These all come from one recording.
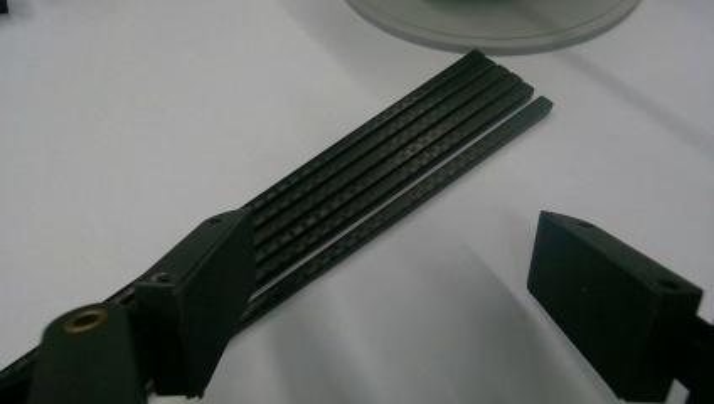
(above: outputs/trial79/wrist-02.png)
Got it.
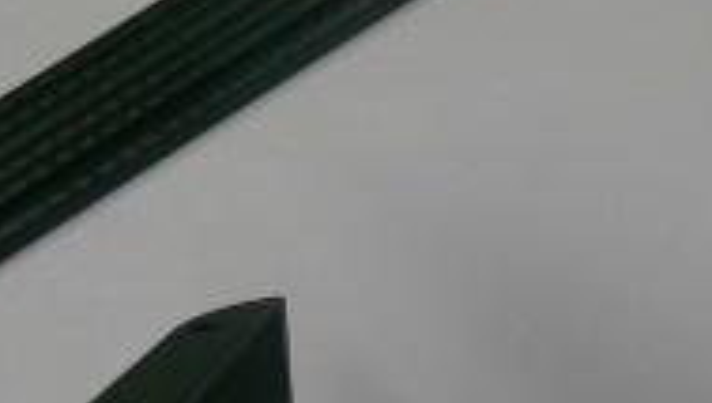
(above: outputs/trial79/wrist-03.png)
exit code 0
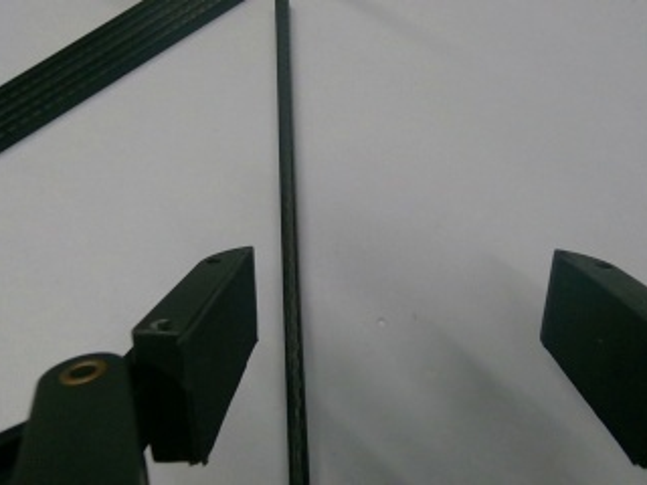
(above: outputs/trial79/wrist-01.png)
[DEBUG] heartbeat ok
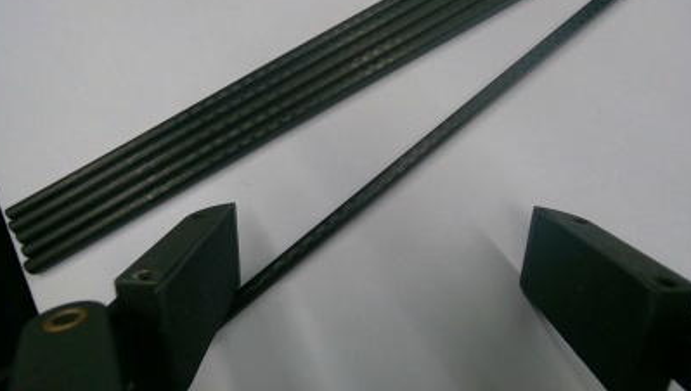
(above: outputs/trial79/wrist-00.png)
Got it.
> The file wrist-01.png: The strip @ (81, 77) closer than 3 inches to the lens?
no
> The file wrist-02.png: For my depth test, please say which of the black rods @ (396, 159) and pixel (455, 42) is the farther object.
Looks like pixel (455, 42).
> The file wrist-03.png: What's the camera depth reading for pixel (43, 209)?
6.6 inches from the camera.
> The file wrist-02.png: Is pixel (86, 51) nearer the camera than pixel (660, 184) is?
no
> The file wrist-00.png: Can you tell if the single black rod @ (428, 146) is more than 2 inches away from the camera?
yes
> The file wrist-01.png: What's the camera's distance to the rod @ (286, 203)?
Estimated at 6.0 inches.
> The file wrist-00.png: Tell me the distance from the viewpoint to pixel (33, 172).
I'd estimate 4.6 inches.
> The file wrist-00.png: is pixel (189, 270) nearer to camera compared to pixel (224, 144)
yes
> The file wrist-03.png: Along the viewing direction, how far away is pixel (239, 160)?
The depth is 6.7 inches.
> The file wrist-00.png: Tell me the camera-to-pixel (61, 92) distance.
Maybe 5.1 inches.
